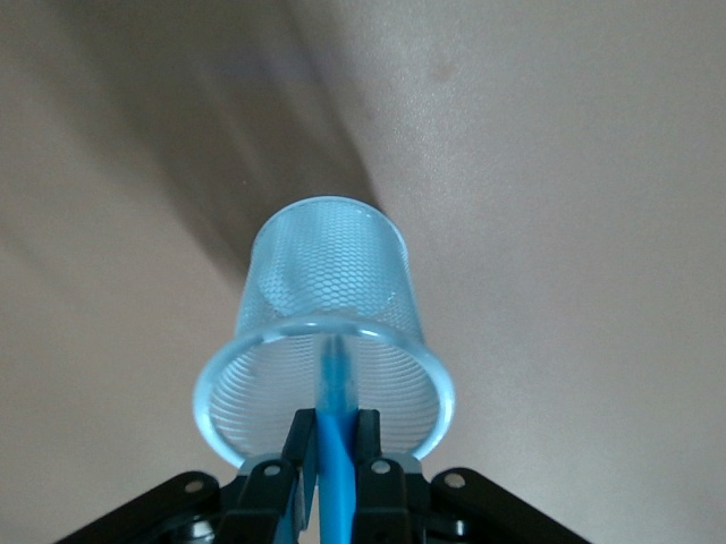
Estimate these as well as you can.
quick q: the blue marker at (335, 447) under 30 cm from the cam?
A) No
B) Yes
B
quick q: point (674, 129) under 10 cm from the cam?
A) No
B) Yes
A
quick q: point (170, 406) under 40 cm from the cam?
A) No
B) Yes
B
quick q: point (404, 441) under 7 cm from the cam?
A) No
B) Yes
A
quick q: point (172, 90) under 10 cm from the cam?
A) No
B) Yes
A
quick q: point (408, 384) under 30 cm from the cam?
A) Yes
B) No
A
